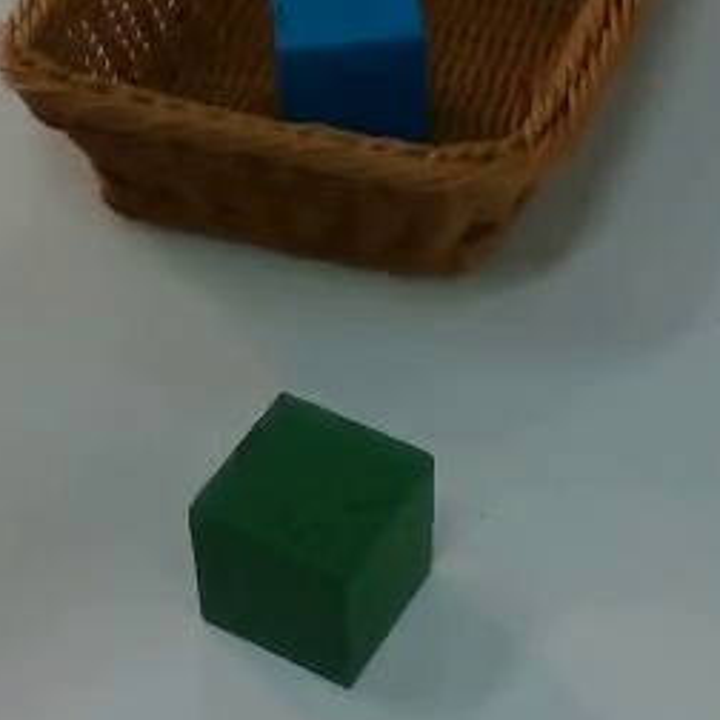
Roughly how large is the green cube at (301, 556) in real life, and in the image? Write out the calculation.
Actual size ≈ 6.7 cm
Edge pixels: (258, 644), (365, 426)
Size in pixels = √((365 − 258)² + (644 − 426)²) = 243 px
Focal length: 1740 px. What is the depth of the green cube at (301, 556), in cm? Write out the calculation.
Depth = focal length × actual size / size in pixels = 1740 × 6.7 / 243 = 48.0 cm
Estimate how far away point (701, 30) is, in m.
0.669
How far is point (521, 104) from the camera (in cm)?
62.6
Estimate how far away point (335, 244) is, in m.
0.575
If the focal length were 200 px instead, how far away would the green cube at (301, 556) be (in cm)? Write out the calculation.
Depth = focal length × actual size / size in pixels = 200 × 6.7 / 243 = 5.5 cm
